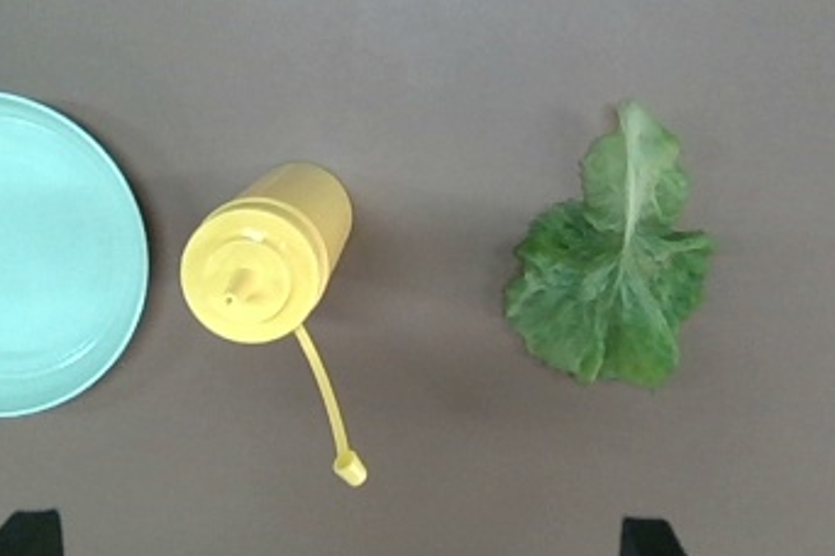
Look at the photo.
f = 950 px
- To push the green lettuce leaf away from the yellow squeeze bottle at (257, 264), which side of the green lettuce leaf does my hand go on, right or left, from the camera's view?
= left
- Scanning the photo from the right edge inward, does the green lettuce leaf show up earlier than the yellow squeeze bottle at (257, 264)?
= yes
